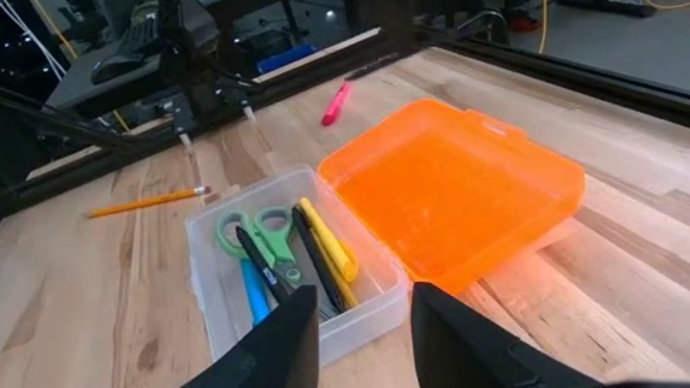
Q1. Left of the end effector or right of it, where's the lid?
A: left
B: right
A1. B: right

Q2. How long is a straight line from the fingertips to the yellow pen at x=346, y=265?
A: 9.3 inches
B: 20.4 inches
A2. A: 9.3 inches

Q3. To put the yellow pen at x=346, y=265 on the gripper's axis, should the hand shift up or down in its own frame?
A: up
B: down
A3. B: down

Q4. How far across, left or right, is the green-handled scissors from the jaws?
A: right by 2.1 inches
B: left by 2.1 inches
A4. B: left by 2.1 inches

